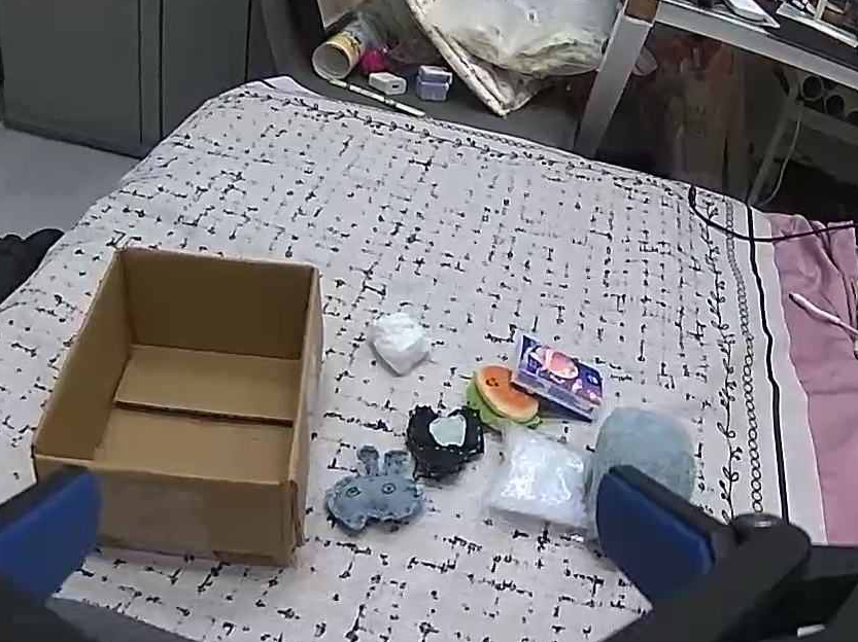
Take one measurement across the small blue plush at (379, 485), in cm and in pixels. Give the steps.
Physical span: about 6.0 cm
Endpoints: (325, 494), (414, 480)
Apparent span = sqrt((414 - 325)^2 + (494 - 480)^2) = 90 px
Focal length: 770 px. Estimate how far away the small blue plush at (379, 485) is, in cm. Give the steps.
Depth = focal length * physical span / apparent span = 770 * 6.0 / 90 = 51.3 cm
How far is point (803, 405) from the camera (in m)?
0.611
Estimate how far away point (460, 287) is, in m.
0.705
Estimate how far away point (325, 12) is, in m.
1.118
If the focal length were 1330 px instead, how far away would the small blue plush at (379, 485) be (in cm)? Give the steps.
Depth = focal length * physical span / apparent span = 1330 * 6.0 / 90 = 88.7 cm
